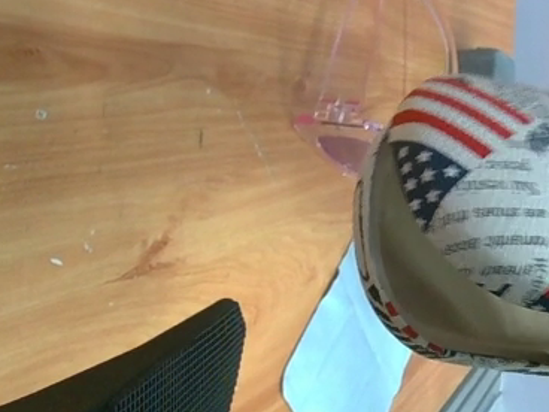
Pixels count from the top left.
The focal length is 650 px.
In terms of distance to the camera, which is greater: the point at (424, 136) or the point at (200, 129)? The point at (200, 129).
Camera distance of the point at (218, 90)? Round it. Around 24 cm.
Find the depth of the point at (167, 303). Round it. Around 23 cm.
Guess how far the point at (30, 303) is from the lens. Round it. Around 19 cm.
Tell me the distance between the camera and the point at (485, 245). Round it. Around 12 cm.
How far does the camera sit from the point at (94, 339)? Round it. Around 21 cm.
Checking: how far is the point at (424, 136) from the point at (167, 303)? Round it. Around 13 cm.
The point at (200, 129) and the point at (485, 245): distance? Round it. Around 14 cm.
